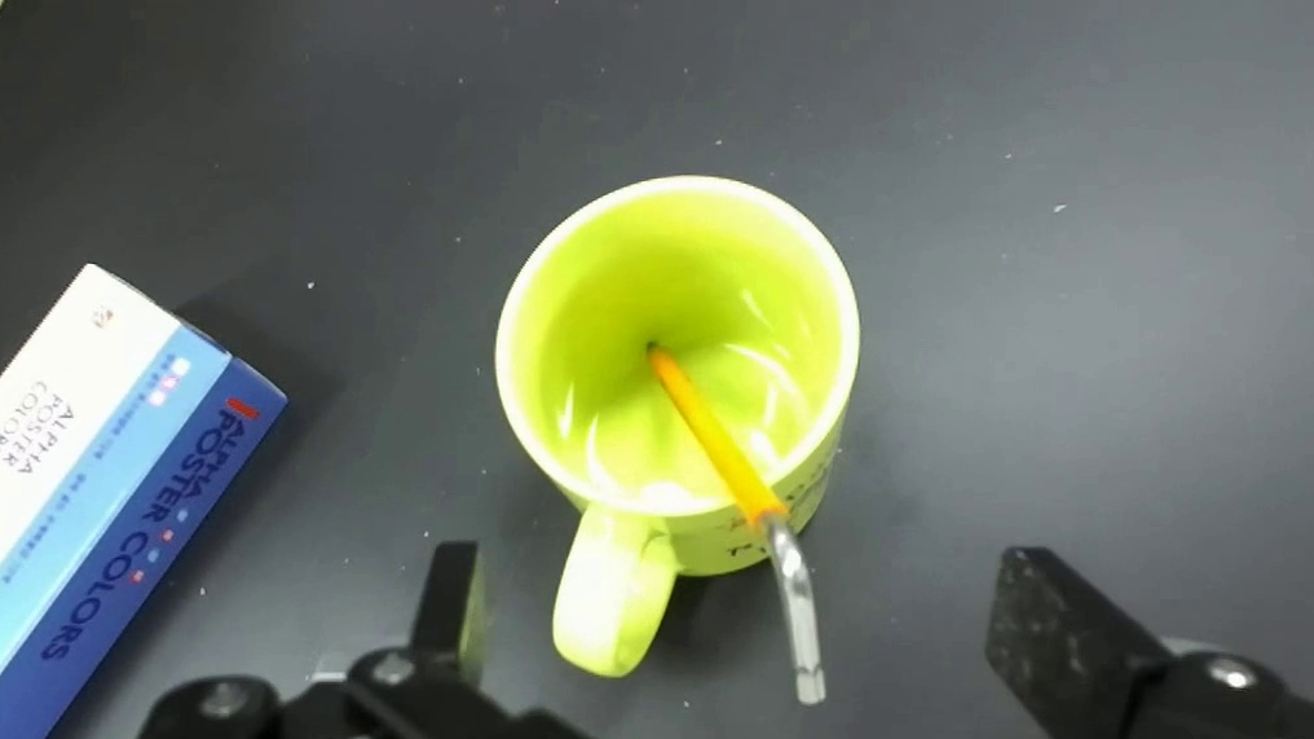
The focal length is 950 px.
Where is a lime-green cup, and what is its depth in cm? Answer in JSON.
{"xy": [683, 265], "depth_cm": 25.9}
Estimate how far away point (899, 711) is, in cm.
27.8
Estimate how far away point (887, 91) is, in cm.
33.2
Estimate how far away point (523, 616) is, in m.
0.31
